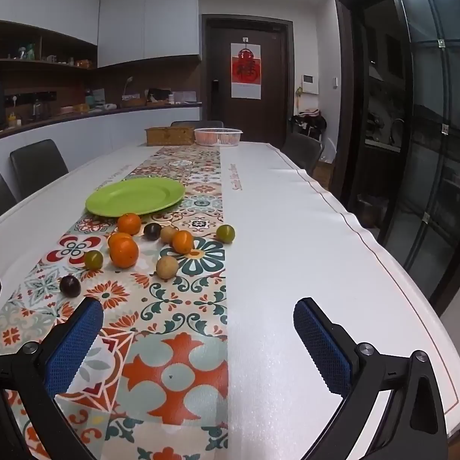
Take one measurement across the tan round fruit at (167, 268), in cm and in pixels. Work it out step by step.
Real span ≈ 2.8 cm
Opposite edges: (167, 255), (167, 278)
Span in pixels = 278 - 255 = 23 px
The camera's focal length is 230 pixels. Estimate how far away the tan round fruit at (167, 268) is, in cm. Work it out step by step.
Depth = focal length * real span / span in pixels = 230 * 2.8 / 23 = 28.0 cm
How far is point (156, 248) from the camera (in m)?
0.34
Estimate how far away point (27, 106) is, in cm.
127.8
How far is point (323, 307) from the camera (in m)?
0.23
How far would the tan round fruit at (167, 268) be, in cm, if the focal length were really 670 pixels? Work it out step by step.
Depth = focal length * real span / span in pixels = 670 * 2.8 / 23 = 81.6 cm
